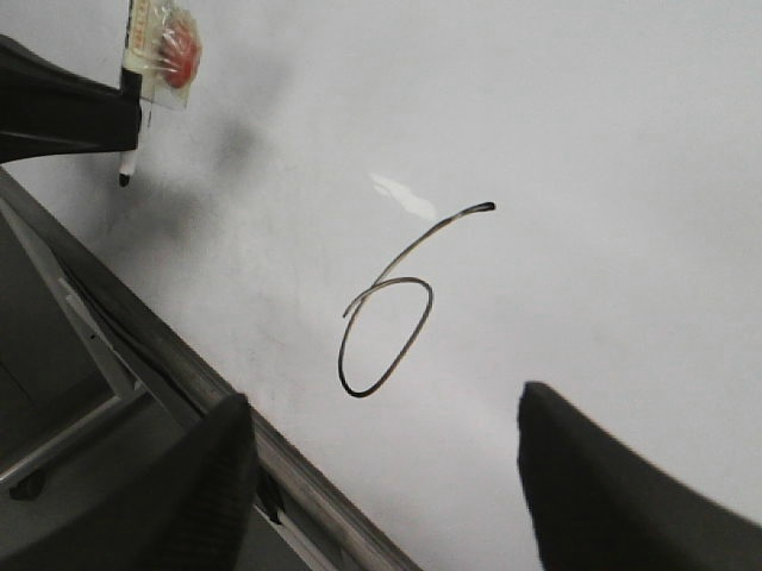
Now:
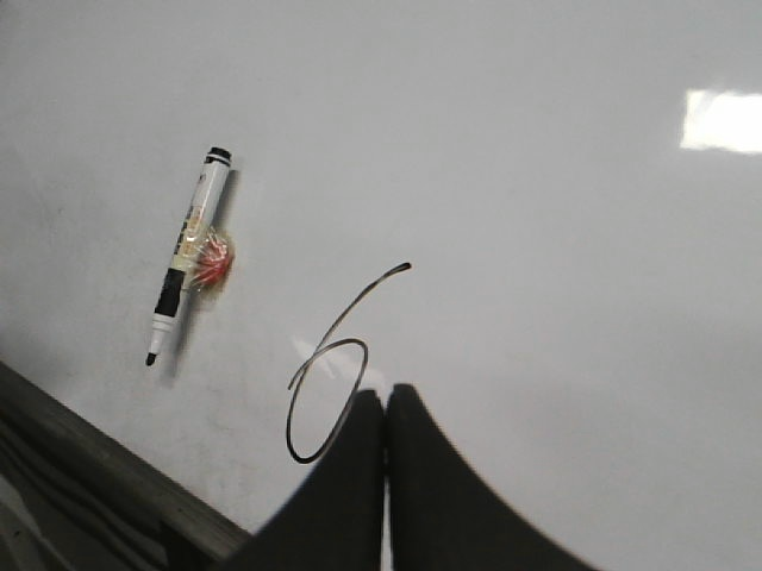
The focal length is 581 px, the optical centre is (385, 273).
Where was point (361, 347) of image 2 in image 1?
[425, 290]
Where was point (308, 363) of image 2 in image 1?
[366, 294]
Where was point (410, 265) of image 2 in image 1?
[494, 206]
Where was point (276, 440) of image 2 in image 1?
[328, 367]
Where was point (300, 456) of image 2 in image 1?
[353, 389]
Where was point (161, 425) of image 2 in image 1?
[212, 321]
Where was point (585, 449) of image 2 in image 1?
[672, 464]
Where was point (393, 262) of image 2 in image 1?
[473, 198]
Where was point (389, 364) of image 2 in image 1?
[456, 316]
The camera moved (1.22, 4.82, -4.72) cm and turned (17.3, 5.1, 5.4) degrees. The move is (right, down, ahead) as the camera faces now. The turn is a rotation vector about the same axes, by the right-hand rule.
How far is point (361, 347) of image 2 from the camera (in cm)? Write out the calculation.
Match in image 1: (425, 290)
Lens distortion: small
Without the rotation = (425, 290) rotated by (-17.3, -5.1, -5.4) degrees = (384, 471)
Shift in y = 471 - 347 = 124 px
Pixels from centre = 471 - 273 = 198 px
Depth = (focal length · move down - pixels from centre · move ahead) / shift = (581 · 4.82 - 198 · (-4.72)) / 124 = (2800.42 - (-934.56)) / 124 = 3734.98 / 124 = 30.1 cm
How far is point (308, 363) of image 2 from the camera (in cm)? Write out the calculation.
Match in image 1: (366, 294)
Lens distortion: small
Without the rotation = (366, 294) rotated by (-17.3, -5.1, -5.4) degrees = (322, 482)
Shift in y = 482 - 363 = 119 px
Pixels from centre = 482 - 273 = 209 px
Depth = (focal length · move down - pixels from centre · move ahead) / shift = (581 · 4.82 - 209 · (-4.72)) / 119 = (2800.42 - (-986.48)) / 119 = 3786.9 / 119 = 31.8 cm
